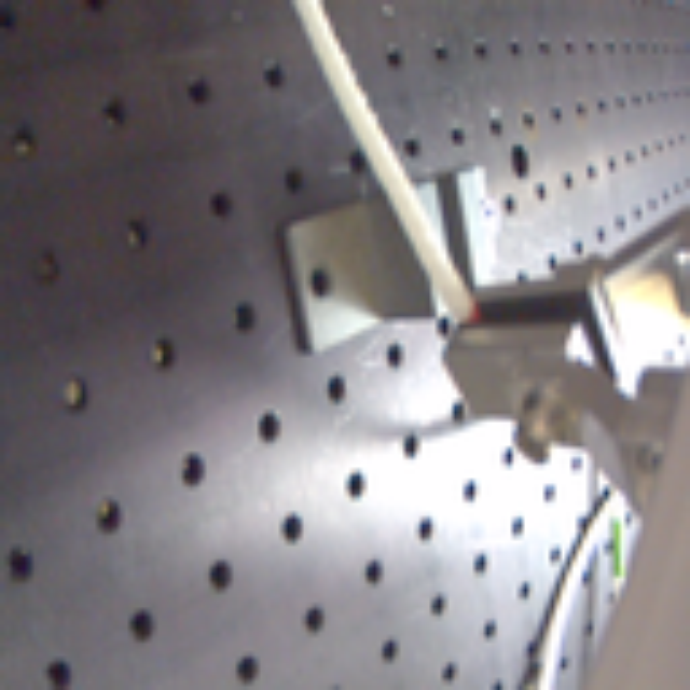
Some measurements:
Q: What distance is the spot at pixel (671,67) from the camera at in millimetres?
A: 323
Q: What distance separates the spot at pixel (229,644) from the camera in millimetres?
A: 154
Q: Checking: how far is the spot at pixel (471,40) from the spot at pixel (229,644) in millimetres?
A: 184
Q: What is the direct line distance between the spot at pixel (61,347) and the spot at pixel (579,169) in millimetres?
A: 228
